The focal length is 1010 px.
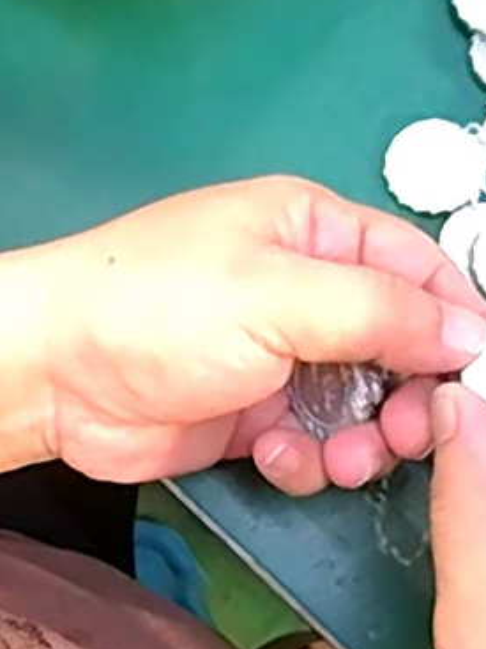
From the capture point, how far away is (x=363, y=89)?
12.36 inches

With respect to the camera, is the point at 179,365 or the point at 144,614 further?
the point at 144,614

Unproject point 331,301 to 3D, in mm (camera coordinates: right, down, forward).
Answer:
(19, -5, 219)

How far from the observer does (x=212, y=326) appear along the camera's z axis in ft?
0.69

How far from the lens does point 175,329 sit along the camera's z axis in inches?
8.36

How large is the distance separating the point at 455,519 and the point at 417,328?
0.138ft

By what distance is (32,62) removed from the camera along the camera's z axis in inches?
12.54

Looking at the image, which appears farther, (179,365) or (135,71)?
(135,71)

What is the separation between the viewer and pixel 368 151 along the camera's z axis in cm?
30.7

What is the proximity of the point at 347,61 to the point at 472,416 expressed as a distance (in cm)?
13.8

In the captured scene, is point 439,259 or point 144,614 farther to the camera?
point 144,614

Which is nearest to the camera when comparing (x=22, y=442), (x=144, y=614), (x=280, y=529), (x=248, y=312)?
(x=248, y=312)

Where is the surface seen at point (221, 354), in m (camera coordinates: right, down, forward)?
(-0.004, 0.006, 0.212)

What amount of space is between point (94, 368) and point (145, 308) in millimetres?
18

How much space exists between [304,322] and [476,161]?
0.371 feet

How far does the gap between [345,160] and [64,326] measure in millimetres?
124

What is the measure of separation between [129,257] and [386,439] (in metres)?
0.07

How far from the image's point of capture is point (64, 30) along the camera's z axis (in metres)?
0.32

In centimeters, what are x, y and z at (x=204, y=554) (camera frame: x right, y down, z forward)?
(-3.7, 22.0, 96.1)

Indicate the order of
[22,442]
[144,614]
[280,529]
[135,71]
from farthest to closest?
[144,614] > [135,71] > [280,529] > [22,442]

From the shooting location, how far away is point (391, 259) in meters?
0.24

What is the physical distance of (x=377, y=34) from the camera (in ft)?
1.05

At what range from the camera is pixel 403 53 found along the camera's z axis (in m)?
0.32
